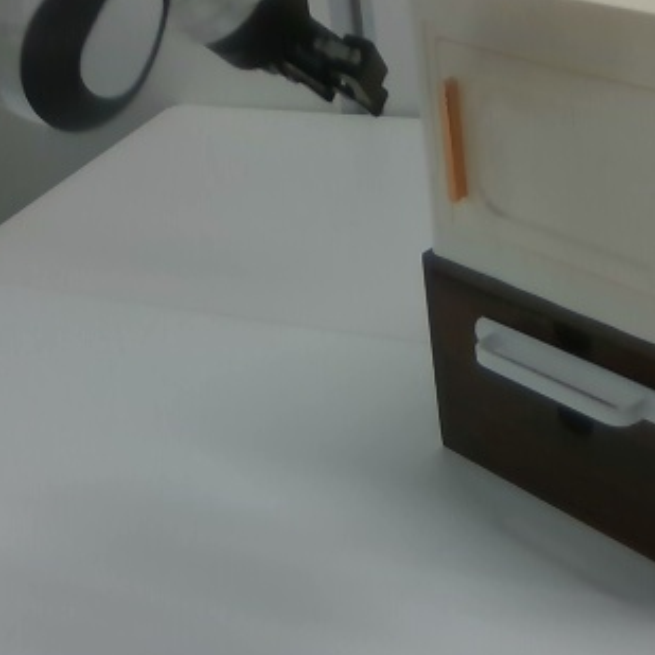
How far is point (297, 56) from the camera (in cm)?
87.8
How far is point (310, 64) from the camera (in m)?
0.89
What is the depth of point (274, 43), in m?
0.84
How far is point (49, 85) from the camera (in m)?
0.70
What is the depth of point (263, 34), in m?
0.83
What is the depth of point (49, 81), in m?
0.70
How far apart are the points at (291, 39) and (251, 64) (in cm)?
3.2
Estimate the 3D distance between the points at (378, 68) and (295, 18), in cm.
8.3
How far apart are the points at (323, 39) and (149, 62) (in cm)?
17.5
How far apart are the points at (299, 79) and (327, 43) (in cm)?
9.8
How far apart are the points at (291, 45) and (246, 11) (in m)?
0.06
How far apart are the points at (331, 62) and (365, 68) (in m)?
0.05
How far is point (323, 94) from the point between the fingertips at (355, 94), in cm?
2.5
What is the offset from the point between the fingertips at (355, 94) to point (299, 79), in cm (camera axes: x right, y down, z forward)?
-4.1, -0.7, -1.6
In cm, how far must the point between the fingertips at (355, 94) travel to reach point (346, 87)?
6.4
